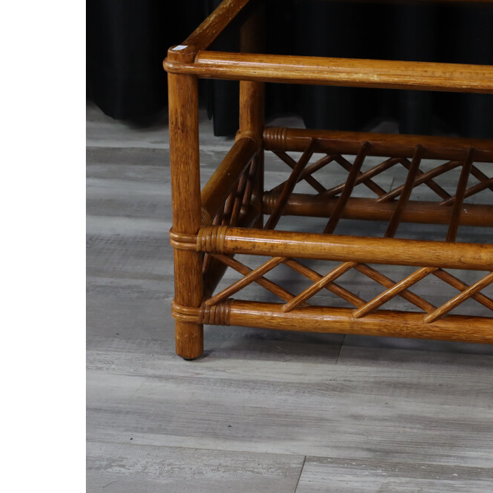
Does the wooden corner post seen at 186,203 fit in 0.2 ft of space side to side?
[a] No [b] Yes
[b] Yes
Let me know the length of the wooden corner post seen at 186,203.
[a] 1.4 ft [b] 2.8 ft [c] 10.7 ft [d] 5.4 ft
[a] 1.4 ft
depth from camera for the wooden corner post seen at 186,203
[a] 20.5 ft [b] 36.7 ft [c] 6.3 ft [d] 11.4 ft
[c] 6.3 ft
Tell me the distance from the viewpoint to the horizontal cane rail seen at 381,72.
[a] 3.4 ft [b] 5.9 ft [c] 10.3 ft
[b] 5.9 ft
